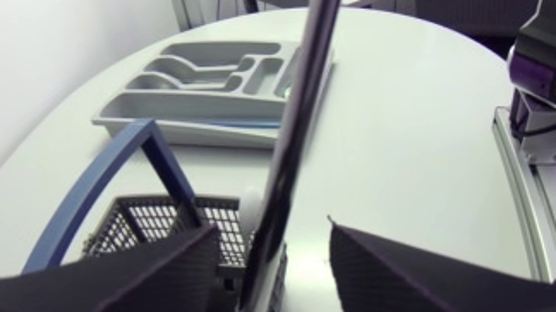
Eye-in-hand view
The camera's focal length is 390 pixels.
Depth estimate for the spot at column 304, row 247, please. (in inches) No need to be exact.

16 in

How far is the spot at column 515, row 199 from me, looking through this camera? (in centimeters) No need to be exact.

39 cm

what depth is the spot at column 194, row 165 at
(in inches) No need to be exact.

22 in

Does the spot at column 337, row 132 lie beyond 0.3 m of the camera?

yes

